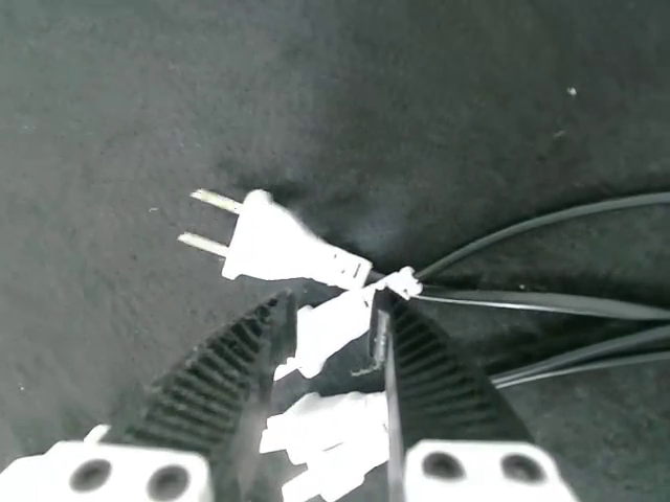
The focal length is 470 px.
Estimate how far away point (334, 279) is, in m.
0.14
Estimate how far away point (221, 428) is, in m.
0.09
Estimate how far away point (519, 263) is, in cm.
12.3
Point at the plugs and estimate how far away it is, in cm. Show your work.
Position in the image: (277, 246)
Edges: (273, 280), (279, 204)
Size in the image = sqrt((279 - 273)^2 + (280 - 204)^2) = 76 px
Actual size: about 2.3 cm
Depth = focal length * actual size / size in the image = 470 * 2.3 / 76 = 14.2 cm
